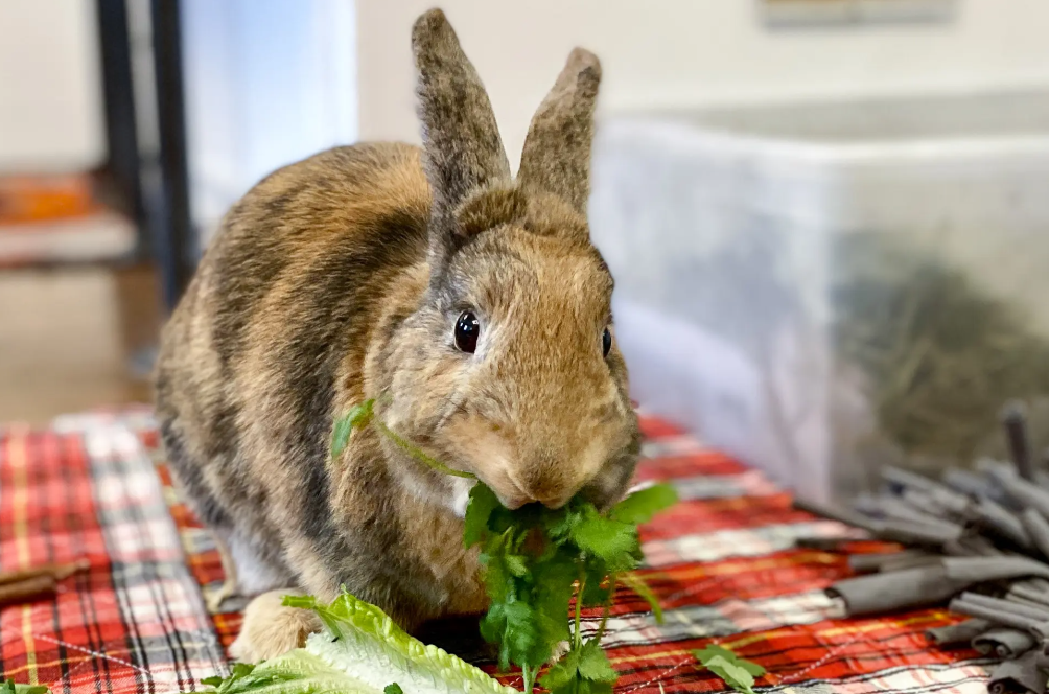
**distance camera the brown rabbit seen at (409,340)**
about 71 cm

